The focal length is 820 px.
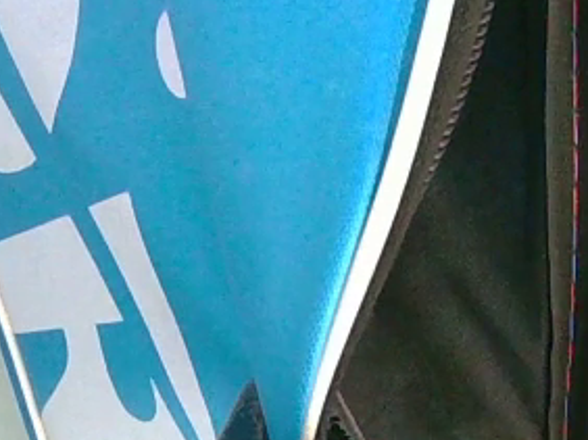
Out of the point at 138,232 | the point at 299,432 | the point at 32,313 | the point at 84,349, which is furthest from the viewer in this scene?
the point at 32,313

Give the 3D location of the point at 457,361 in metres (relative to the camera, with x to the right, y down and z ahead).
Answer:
(0.050, 0.044, 0.247)

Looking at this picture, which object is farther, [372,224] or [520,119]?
[520,119]

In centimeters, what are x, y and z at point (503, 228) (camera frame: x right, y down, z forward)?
(6.0, 0.3, 23.3)

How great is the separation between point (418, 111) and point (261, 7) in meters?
0.031

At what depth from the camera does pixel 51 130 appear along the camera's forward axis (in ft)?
0.659

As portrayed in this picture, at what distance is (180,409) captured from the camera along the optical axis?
6.86 inches

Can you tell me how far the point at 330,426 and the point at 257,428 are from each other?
1.1 centimetres

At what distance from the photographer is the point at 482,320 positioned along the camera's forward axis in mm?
242

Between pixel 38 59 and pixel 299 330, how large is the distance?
11.6cm

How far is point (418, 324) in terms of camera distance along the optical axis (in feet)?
0.816

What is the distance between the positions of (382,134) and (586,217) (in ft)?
0.405

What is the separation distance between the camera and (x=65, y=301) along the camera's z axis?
0.210m

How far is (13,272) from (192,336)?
87 millimetres

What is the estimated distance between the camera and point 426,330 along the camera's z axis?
0.248 m

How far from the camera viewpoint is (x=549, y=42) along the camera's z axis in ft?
0.653

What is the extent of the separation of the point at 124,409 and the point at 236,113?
95mm

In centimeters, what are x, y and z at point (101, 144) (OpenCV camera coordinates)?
(-4.3, -1.6, 18.5)

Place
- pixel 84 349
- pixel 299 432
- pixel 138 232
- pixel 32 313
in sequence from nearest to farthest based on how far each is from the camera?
pixel 299 432, pixel 138 232, pixel 84 349, pixel 32 313

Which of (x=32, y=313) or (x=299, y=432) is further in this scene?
(x=32, y=313)

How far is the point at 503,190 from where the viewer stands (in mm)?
230

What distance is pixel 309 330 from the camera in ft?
0.386

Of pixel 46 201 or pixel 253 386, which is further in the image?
pixel 46 201
